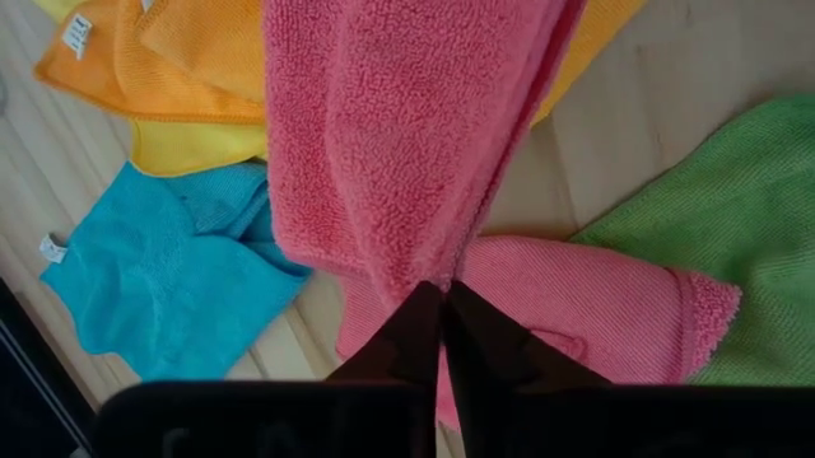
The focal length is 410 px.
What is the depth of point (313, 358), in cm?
33.3
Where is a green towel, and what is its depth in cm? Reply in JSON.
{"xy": [717, 222], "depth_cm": 20.7}
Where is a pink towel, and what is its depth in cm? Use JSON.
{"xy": [632, 316], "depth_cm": 20.1}
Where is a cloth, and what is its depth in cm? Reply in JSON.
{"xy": [173, 280], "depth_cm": 31.8}
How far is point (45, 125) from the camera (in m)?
0.32
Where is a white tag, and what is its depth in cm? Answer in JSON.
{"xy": [55, 252], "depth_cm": 35.6}
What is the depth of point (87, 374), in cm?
42.1
